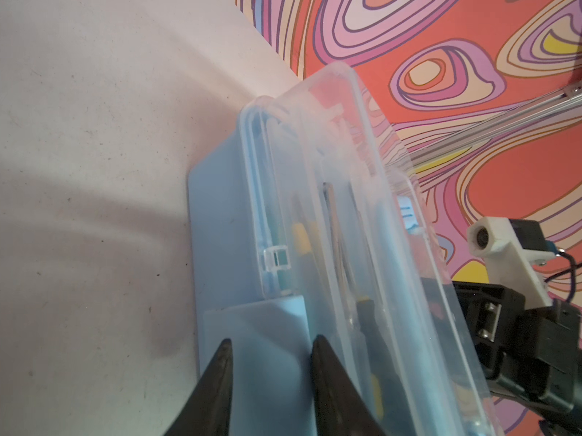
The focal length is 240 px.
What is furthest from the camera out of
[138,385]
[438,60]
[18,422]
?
[438,60]

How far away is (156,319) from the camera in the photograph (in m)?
0.13

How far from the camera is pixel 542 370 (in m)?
0.17

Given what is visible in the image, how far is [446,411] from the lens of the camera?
0.09 m

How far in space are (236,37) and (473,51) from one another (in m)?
0.47

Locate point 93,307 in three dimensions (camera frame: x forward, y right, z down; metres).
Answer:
(0.113, -0.097, 0.041)

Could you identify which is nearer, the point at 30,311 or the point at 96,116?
the point at 30,311

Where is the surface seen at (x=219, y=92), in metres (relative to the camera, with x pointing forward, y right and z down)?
(0.240, -0.073, -0.119)

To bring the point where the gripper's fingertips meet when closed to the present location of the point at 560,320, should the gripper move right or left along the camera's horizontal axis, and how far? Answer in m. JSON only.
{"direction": "right", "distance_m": 0.191}

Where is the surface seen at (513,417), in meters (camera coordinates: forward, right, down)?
(0.530, 0.441, 0.372)

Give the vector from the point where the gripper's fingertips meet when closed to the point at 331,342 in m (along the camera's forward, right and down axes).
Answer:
(0.012, 0.025, 0.000)

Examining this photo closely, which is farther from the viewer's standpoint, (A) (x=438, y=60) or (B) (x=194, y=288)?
(A) (x=438, y=60)

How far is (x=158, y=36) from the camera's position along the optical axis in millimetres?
195

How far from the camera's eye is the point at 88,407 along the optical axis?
0.10 meters

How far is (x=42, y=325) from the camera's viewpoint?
97 mm

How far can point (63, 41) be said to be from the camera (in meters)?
0.13

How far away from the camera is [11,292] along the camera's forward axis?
3.61 inches

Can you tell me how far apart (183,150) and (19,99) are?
3.52 inches

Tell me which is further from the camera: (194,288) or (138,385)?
(194,288)

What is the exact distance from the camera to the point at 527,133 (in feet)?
2.09

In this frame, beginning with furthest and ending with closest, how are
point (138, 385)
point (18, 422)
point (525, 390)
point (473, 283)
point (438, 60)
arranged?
1. point (438, 60)
2. point (473, 283)
3. point (525, 390)
4. point (138, 385)
5. point (18, 422)

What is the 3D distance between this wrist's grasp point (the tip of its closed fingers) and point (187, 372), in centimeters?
7.9

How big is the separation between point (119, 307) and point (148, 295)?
0.052ft

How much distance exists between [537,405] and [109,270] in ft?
0.90

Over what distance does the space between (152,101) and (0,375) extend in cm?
16.2

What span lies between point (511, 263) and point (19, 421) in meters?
0.32

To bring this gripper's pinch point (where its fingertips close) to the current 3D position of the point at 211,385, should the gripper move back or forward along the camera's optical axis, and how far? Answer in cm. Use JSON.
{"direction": "back", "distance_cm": 2.6}
